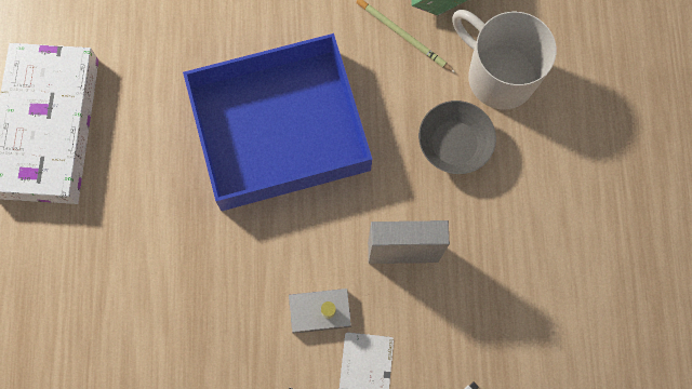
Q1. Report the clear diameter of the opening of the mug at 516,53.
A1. ~8.6 cm

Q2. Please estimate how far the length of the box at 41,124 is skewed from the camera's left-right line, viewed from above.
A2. ~87°

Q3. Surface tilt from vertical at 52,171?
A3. ~90°

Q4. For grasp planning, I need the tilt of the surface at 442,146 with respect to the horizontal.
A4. ~0°

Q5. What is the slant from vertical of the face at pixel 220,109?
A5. ~90°

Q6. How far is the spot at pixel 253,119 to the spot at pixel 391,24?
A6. ~20.3 cm

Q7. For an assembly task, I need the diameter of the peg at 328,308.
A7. ~1.6 cm

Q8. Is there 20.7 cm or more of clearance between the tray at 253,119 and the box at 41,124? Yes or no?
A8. no

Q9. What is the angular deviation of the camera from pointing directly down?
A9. ~15°

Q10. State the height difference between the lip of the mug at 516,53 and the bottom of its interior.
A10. ~8.3 cm

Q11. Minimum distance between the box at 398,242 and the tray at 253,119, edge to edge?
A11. ~8.0 cm

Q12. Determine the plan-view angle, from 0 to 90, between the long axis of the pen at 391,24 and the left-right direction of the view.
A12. ~39°

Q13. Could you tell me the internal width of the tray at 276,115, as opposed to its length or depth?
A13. ~15.0 cm

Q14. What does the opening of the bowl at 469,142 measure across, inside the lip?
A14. ~8.6 cm

